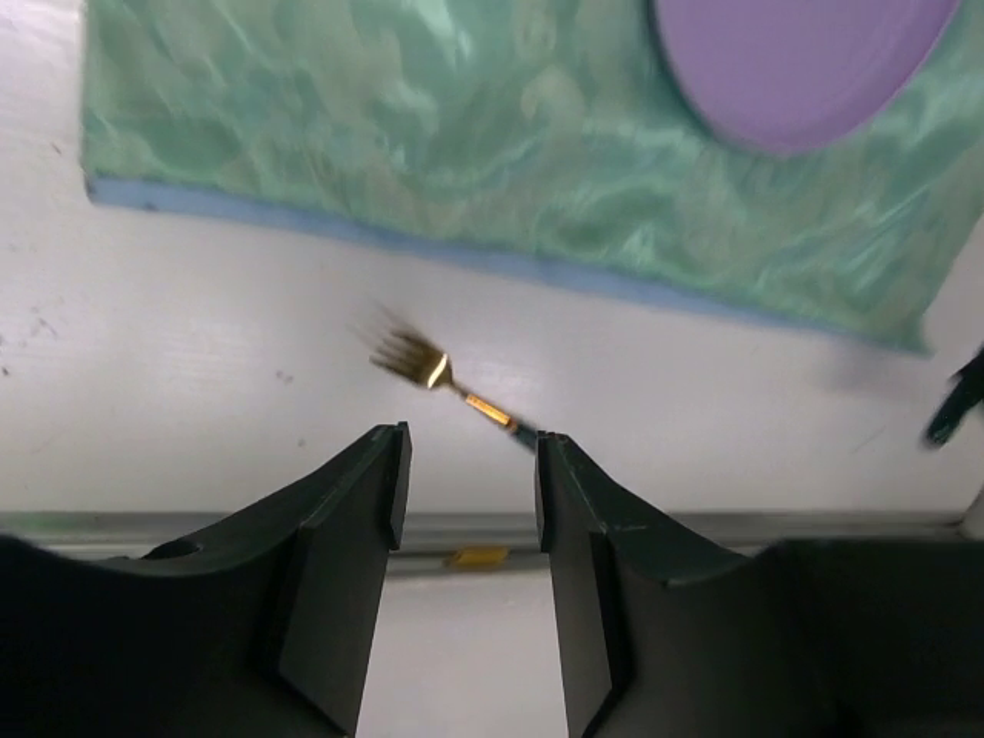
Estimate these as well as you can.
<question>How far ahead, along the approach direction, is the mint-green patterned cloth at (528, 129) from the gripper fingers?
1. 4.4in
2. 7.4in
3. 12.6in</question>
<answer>2</answer>
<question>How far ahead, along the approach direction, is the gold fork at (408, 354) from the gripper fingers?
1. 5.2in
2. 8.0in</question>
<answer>1</answer>
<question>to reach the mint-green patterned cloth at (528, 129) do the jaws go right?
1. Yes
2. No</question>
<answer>1</answer>
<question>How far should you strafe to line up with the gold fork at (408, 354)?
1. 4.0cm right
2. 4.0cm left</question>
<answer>2</answer>
